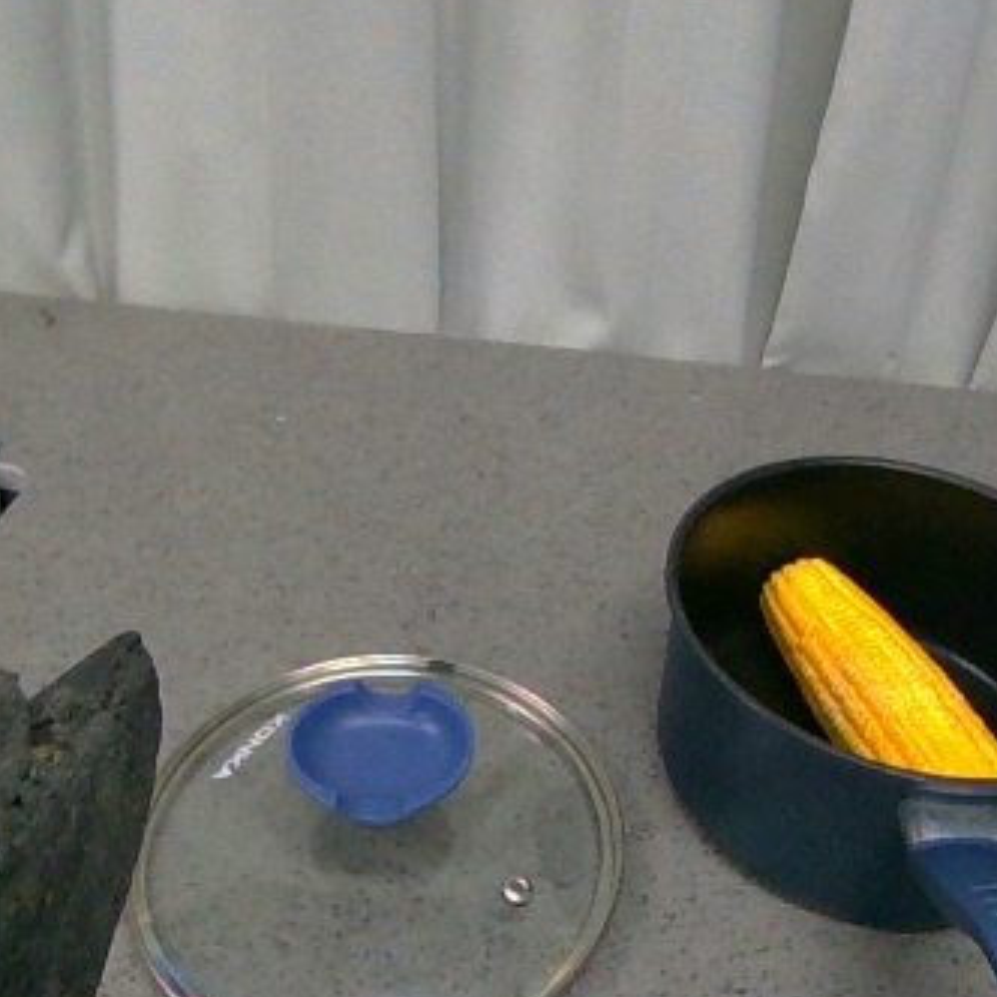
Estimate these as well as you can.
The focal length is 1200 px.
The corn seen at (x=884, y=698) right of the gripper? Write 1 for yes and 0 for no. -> 1
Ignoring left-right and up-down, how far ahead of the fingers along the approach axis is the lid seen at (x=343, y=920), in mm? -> Around 187 mm forward.
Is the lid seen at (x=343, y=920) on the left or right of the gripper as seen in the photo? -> From what I can see, left.
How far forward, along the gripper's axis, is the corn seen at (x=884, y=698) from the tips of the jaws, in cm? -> The corn seen at (x=884, y=698) is 23.5 cm ahead.
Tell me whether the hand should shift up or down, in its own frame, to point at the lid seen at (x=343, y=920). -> You'd move down.
